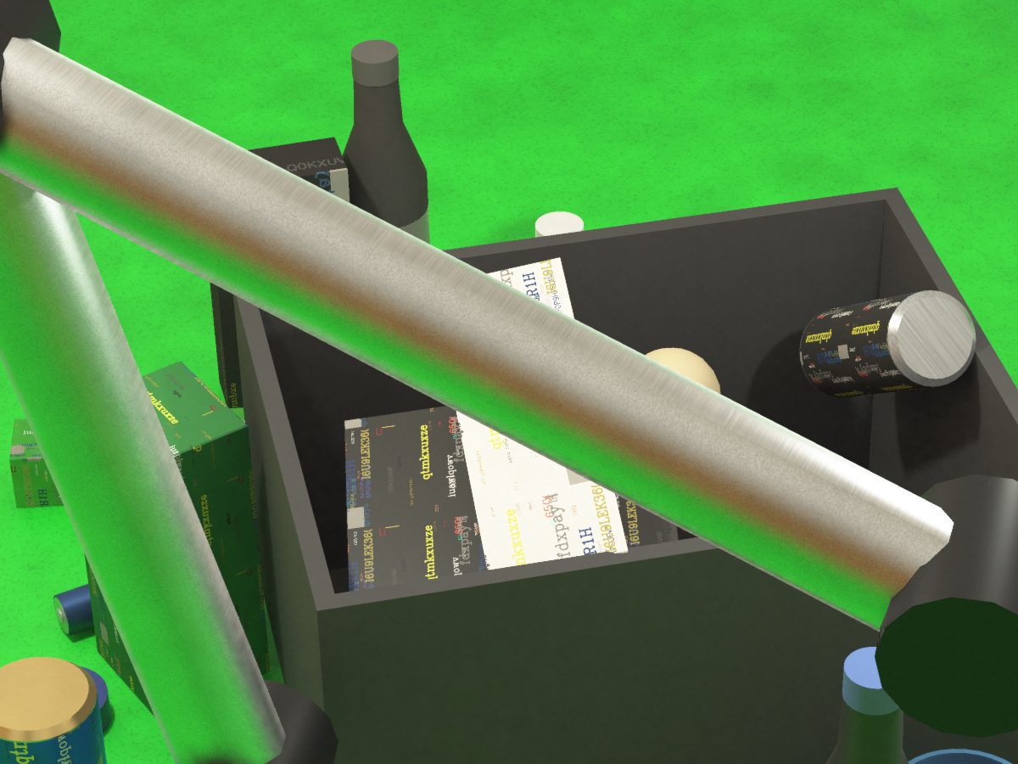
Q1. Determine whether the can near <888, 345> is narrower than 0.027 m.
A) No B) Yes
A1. A)

